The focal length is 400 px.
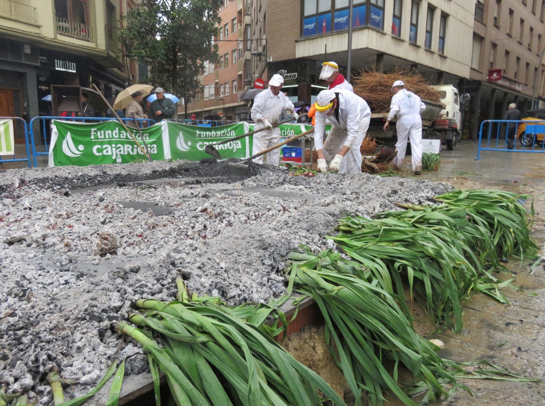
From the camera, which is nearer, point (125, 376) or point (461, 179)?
point (125, 376)

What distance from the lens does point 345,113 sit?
600 cm

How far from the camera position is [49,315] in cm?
165

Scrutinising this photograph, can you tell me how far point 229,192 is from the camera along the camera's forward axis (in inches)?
177

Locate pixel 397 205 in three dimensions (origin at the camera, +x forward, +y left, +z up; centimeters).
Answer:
(402, -125, -2)

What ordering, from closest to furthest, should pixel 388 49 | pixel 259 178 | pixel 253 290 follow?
pixel 253 290
pixel 259 178
pixel 388 49

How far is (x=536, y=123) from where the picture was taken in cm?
987

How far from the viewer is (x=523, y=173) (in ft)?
29.8

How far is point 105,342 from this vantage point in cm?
155

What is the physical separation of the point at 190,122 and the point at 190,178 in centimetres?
797

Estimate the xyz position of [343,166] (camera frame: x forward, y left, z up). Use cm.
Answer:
(671, -118, 62)

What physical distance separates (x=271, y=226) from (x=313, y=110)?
147 inches

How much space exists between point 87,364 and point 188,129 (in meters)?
7.82

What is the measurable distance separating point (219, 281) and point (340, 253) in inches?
36.2

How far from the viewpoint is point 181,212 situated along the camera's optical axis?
11.4 ft

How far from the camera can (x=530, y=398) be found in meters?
1.86

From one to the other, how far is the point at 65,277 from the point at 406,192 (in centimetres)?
362

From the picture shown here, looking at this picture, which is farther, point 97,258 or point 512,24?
point 512,24

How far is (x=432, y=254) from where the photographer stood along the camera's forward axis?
250 cm

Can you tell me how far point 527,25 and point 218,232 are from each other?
38774 millimetres

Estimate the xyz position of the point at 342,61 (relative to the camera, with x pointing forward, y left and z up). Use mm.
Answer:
(18359, -3196, 6463)

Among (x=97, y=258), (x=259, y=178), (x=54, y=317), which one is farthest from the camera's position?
(x=259, y=178)

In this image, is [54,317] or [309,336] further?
[309,336]
